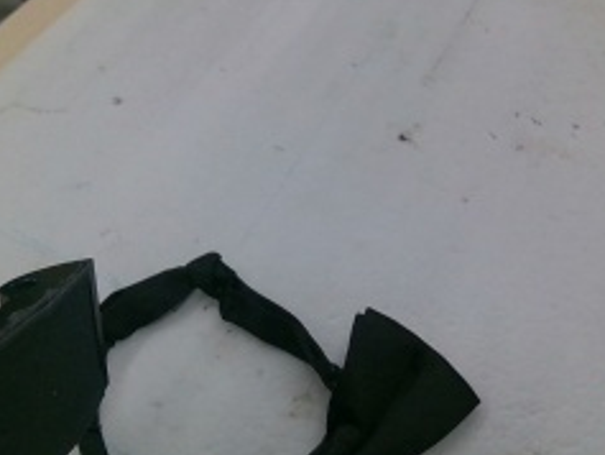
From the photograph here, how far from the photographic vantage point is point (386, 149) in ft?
0.823

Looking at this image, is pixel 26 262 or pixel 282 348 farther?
pixel 26 262

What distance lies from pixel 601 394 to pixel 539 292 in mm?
40

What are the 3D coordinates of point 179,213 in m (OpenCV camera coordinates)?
(-0.054, -0.006, 0.248)

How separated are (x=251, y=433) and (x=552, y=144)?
0.562ft

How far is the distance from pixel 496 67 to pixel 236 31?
145mm

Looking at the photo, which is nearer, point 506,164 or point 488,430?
point 488,430

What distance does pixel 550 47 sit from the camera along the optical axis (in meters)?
0.272

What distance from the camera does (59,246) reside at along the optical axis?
9.78 inches

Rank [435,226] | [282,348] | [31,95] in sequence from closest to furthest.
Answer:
[282,348]
[435,226]
[31,95]

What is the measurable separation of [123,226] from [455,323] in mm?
148

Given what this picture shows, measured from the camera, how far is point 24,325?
6.8 cm

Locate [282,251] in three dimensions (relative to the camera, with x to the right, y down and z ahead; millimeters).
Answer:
(-8, 10, 227)

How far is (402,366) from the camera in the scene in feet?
0.572

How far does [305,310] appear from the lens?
0.688 feet

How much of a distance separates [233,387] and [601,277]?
0.139 meters

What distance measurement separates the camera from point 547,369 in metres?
0.182

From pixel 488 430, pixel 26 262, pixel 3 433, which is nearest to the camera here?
pixel 3 433

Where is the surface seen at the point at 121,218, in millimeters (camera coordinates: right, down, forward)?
(-82, -4, 252)

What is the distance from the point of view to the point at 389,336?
175mm

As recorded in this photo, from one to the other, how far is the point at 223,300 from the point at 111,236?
0.236ft

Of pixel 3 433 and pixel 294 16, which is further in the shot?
pixel 294 16

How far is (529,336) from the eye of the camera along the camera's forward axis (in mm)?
190
